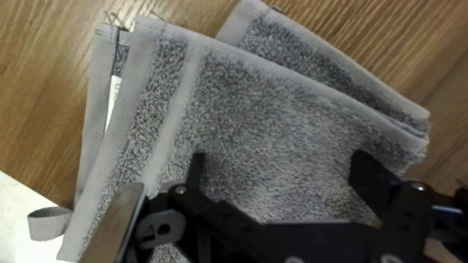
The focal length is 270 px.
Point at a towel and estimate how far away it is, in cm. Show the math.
Location: (259, 30)
Edge pixels: (230, 15), (427, 111)
Span in the image = sqrt((427 - 230)^2 + (111 - 15)^2) = 219 px
Actual span ≈ 11.7 cm
Depth = focal length * actual span / span in the image = 270 * 11.7 / 219 = 14.4 cm
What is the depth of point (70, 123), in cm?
16.8
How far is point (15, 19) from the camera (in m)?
0.153
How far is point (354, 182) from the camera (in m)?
0.157
